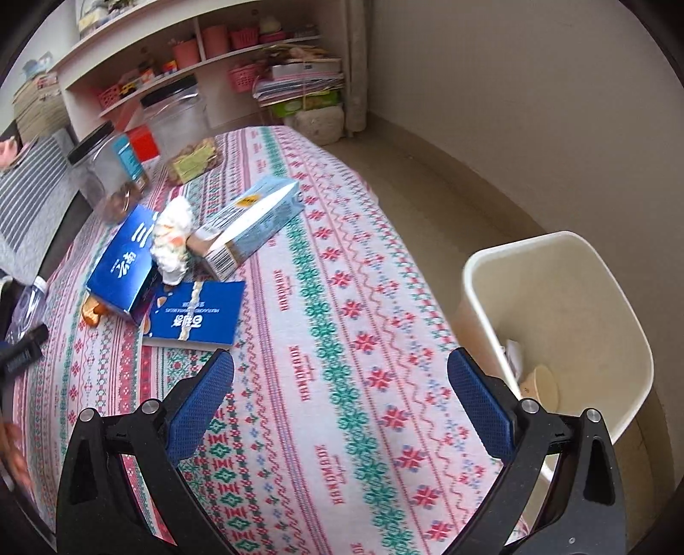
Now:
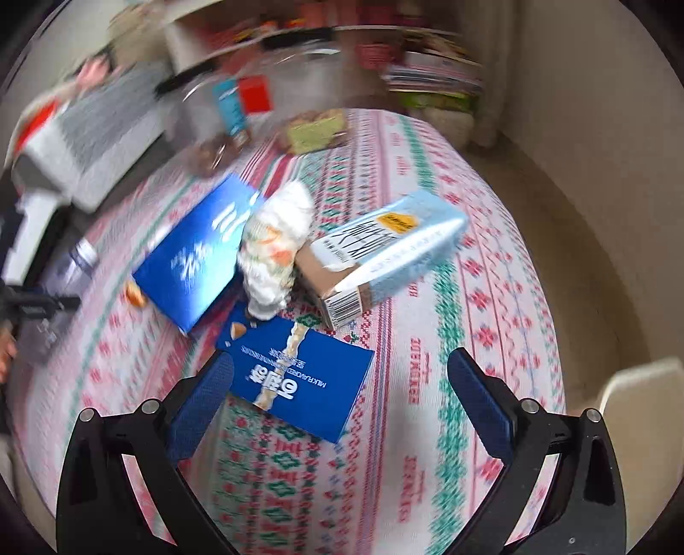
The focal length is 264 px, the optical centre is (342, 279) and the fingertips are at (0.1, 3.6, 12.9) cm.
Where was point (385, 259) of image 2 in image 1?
[240, 223]
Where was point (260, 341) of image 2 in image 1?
[176, 301]
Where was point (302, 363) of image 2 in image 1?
[202, 303]
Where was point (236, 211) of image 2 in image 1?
[145, 227]
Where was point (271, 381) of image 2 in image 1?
[186, 321]
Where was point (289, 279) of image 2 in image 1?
[184, 254]
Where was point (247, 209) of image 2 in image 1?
[152, 223]
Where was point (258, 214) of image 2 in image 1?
[158, 221]
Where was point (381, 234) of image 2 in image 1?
[237, 211]
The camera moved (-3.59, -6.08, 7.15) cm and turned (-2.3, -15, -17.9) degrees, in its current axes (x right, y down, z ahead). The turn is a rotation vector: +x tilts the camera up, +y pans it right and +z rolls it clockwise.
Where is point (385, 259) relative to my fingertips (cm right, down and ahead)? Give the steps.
In image 1: (240, 223)
Lens distortion: too large to triangulate
Estimated depth ≈ 15.0 cm
Right of the camera = (x − centre x) × depth / focal length = (385 − 342) × 15.0 / 264 = 2.4 cm
Down from the camera = (y − centre y) × depth / focal length = (259 − 279) × 15.0 / 264 = -1.1 cm
From the fingertips = (right, down, depth) − fingertips = (2.4, -1.1, 15.0) − (0.1, 3.6, 12.9) = (2.3, -4.7, 2.1) cm
If I closed now, would that point be between the fingertips? no
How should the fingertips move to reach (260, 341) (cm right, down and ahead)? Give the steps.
In image 1: (176, 301)
Lens distortion: too large to triangulate
Estimated depth ≈ 14.4 cm
Right of the camera ≈ -4.7 cm
Down from the camera ≈ 3.6 cm
From the fingertips = (right, down, depth) − fingertips = (-4.7, 3.6, 14.4) − (0.1, 3.6, 12.9) = (-4.8, 0.0, 1.5) cm
If I closed now, would that point be between the fingertips? maybe
